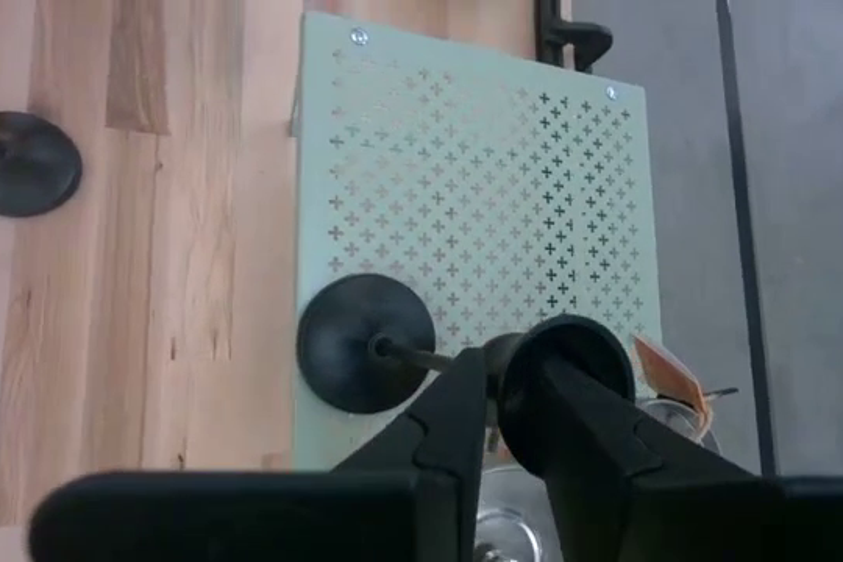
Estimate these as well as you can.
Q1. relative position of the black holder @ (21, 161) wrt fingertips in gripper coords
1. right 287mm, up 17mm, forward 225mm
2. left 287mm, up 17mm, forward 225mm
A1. 2.

